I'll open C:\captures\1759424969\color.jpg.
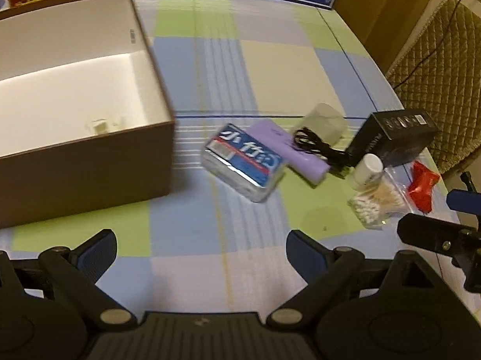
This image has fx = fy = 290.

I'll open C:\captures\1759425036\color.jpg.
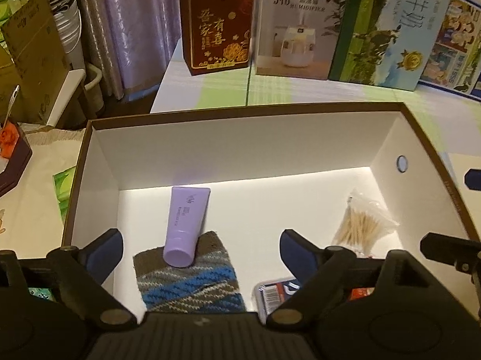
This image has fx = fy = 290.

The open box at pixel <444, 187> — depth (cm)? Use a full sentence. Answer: Looking through the camera, the open box at pixel <444, 187> is about 20.9 cm away.
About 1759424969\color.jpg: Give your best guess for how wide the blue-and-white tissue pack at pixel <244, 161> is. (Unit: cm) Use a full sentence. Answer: For the blue-and-white tissue pack at pixel <244, 161>, the width is 5.8 cm.
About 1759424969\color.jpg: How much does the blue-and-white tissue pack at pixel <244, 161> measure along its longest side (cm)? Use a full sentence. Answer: The length of the blue-and-white tissue pack at pixel <244, 161> is about 8.7 cm.
